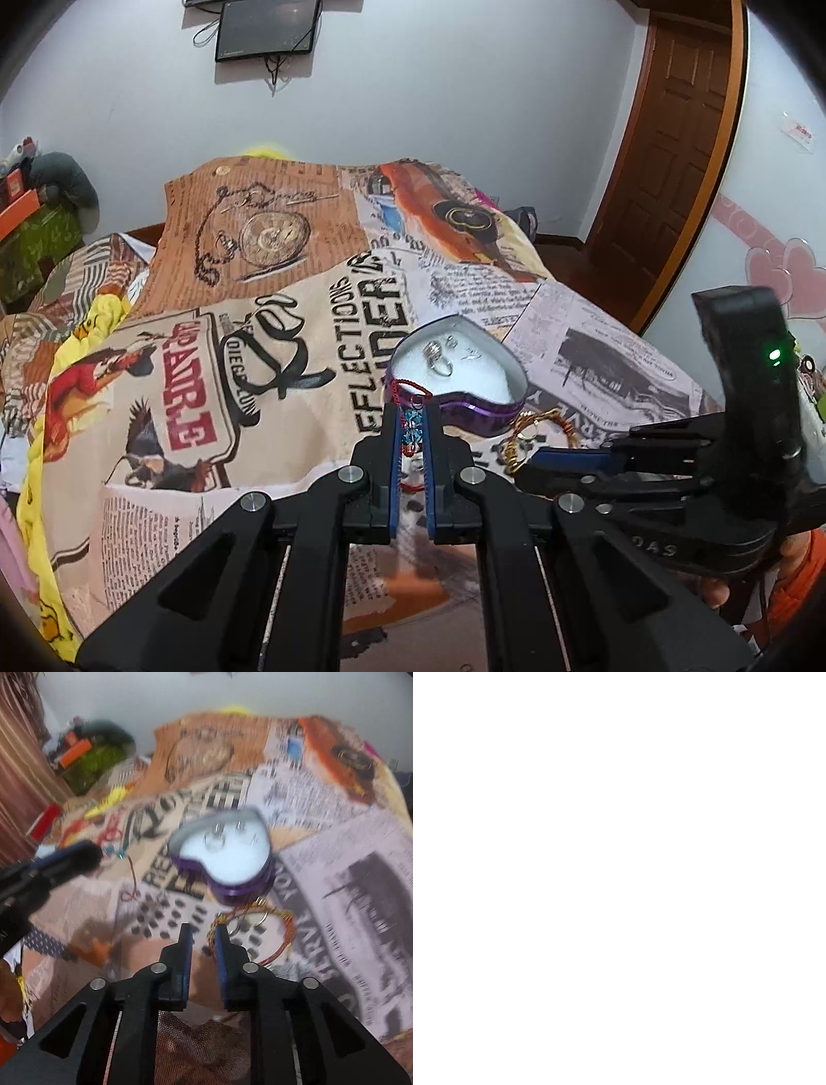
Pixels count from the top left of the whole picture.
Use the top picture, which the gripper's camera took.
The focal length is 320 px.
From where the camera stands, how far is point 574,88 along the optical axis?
121.5 cm

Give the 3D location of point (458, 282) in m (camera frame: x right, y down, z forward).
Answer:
(0.051, -0.056, 0.354)

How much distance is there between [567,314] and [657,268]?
1.71m

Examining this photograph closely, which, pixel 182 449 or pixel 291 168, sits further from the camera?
pixel 291 168

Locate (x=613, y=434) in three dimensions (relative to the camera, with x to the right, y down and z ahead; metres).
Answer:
(0.162, 0.082, 0.211)

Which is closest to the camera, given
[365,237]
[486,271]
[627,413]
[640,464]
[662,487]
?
[662,487]

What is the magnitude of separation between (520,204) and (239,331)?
1.84m

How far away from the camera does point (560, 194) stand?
175.2cm

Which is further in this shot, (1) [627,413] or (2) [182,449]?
(1) [627,413]

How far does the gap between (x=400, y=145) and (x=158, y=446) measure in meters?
1.47

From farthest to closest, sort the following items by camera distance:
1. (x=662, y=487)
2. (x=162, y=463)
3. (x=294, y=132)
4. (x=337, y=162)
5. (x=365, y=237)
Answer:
(x=337, y=162), (x=294, y=132), (x=365, y=237), (x=162, y=463), (x=662, y=487)

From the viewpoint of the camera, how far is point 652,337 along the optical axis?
104.3 centimetres

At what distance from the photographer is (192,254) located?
434 millimetres

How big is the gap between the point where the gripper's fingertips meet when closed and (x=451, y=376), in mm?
98

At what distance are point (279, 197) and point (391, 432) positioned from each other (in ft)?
1.89

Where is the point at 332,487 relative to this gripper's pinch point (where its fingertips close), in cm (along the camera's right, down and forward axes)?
(-2.0, 0.3, -6.1)

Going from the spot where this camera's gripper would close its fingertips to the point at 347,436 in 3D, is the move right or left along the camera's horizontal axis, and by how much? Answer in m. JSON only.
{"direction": "left", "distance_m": 0.041}

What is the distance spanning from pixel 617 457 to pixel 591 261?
223.1 centimetres

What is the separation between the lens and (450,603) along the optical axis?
10.8 centimetres

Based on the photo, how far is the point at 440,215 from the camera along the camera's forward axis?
67.6 centimetres

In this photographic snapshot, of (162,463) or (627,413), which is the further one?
(627,413)

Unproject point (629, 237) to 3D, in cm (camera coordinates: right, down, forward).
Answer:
(136.2, -61.3, 161.2)

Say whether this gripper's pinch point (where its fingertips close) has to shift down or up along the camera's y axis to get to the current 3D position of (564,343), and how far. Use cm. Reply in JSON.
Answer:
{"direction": "up", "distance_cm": 2.4}

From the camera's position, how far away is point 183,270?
42.3 cm

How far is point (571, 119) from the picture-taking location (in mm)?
1371

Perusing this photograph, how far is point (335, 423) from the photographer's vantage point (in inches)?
7.62

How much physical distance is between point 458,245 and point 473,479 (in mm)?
604
